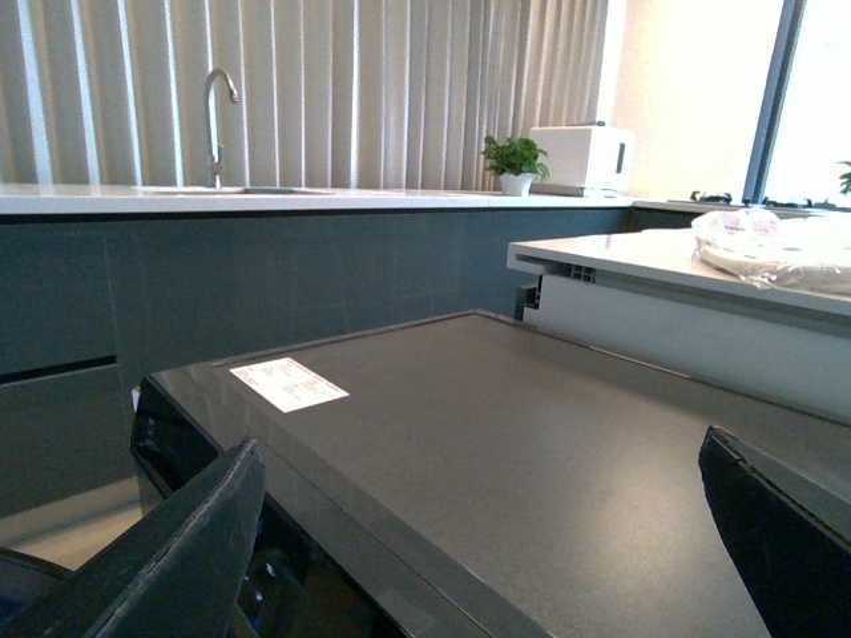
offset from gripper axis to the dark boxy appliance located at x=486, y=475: Right by 37mm, down by 233mm.
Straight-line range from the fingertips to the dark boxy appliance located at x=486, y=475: 321mm.
